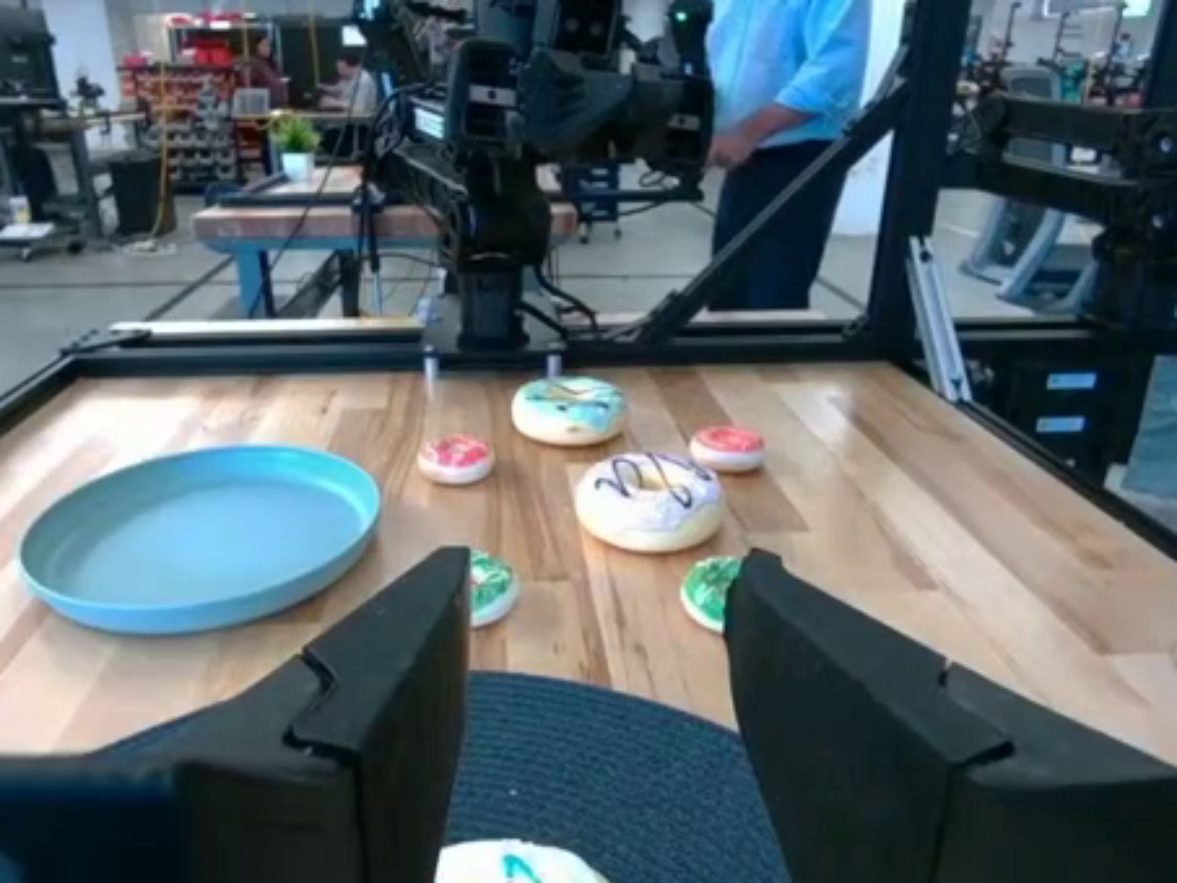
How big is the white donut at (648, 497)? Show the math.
Real size ≈ 8.0 cm
Opposite edges: (578, 502), (721, 502)
Size in the image = 721 − 578 = 143 px
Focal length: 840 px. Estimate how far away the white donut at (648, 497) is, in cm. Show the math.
Distance from the camera = focal length × real size / size in the image = 840 × 8.0 / 143 = 47.0 cm
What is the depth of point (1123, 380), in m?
0.81
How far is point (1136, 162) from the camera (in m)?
0.80
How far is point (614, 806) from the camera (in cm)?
30.2
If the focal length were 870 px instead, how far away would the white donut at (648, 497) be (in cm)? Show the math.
Distance from the camera = focal length × real size / size in the image = 870 × 8.0 / 143 = 48.7 cm
